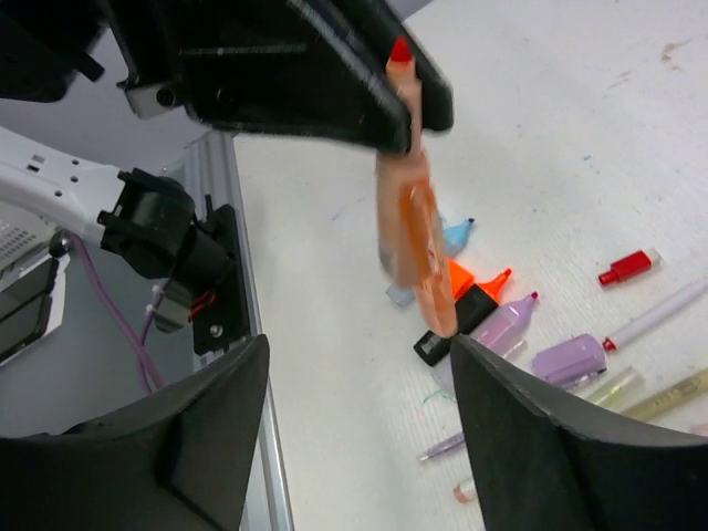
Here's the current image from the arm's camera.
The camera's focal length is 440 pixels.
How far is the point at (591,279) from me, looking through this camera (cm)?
Depth: 32.5 cm.
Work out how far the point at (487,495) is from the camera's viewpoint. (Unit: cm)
10.5 cm or so.
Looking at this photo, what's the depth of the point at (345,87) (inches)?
Around 4.3 in.
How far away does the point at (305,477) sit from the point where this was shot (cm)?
Close to 35.8 cm.
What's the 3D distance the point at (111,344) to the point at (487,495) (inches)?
They're about 22.6 in apart.
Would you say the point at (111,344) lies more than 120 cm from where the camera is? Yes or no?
no
